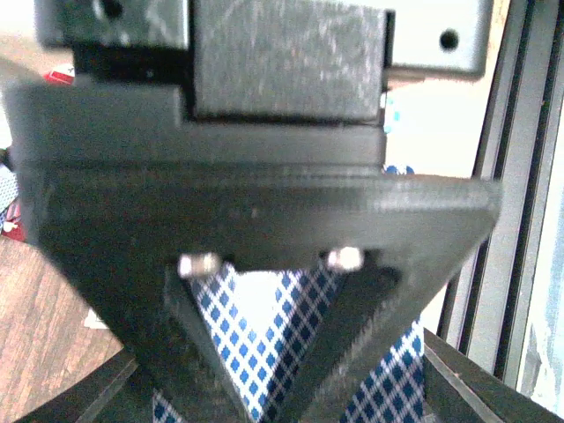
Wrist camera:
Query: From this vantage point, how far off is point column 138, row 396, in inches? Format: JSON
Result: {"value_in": 2.9}
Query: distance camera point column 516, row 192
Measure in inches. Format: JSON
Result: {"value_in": 11.7}
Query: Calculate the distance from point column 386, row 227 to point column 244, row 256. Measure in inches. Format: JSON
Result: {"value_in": 0.8}
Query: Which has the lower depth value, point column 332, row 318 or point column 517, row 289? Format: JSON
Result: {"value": "point column 332, row 318"}
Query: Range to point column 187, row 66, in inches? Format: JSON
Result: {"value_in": 1.7}
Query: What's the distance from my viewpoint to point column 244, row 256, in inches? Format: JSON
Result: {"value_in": 1.9}
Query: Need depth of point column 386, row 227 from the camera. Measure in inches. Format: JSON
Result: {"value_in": 1.9}
